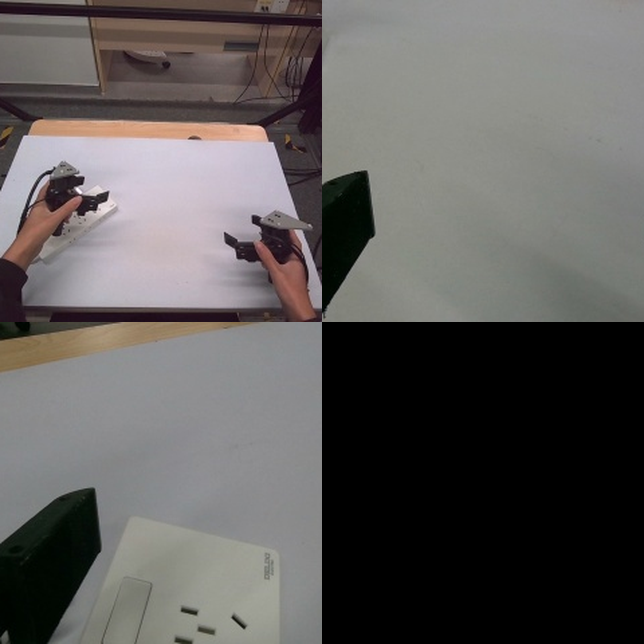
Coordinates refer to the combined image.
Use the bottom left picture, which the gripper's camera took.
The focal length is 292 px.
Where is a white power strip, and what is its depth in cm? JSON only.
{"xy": [191, 597], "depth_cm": 13.6}
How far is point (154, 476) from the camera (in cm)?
20.9
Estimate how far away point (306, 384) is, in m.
0.317
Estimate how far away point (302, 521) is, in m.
0.203
